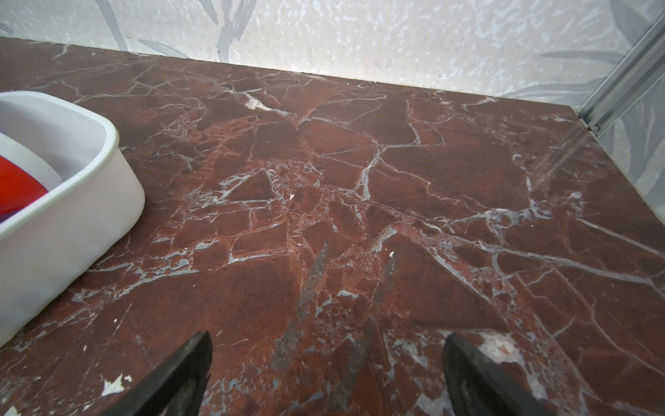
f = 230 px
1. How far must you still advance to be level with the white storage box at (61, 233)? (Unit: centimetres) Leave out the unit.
5.7
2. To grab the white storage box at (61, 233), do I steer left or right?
left
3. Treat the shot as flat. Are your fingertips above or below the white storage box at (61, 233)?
below
